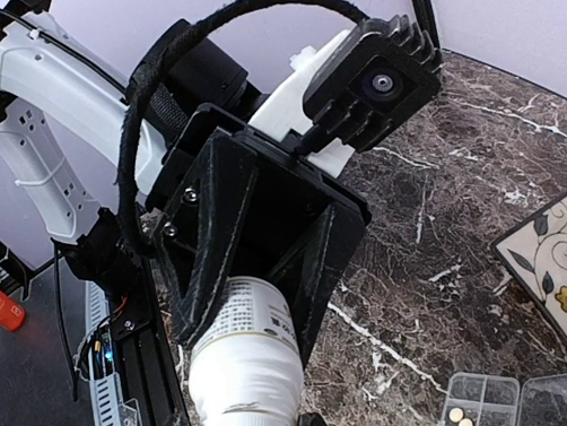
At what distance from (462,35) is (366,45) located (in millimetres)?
730

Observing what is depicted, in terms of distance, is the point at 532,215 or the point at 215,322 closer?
the point at 215,322

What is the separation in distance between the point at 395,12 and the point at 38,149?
72.9cm

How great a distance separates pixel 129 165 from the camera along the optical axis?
0.448ft

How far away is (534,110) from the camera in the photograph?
51.3cm

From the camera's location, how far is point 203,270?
0.120 metres

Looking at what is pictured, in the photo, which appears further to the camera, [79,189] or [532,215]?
[79,189]

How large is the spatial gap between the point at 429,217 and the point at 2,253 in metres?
0.759

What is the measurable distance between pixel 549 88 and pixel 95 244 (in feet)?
2.495

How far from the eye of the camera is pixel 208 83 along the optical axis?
0.223 m

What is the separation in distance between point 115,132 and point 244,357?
0.227 m

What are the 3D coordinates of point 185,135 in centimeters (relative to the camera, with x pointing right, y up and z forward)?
(-4.3, 3.5, 16.8)

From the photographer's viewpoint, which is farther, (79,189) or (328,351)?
(79,189)

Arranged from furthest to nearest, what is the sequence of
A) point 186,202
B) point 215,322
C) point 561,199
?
point 561,199 → point 186,202 → point 215,322

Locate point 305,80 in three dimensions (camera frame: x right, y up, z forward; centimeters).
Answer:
(1.0, 5.8, 16.4)

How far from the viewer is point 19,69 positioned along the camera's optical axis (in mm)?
234

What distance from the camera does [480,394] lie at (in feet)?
0.950

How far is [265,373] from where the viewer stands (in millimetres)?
95

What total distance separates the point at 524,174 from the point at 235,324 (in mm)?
476

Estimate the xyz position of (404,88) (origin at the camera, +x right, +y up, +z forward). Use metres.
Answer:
(0.045, 0.045, 0.132)

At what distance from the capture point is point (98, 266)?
0.469 meters

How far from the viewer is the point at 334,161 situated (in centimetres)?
18.9

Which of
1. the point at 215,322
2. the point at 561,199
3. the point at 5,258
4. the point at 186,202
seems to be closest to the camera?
the point at 215,322
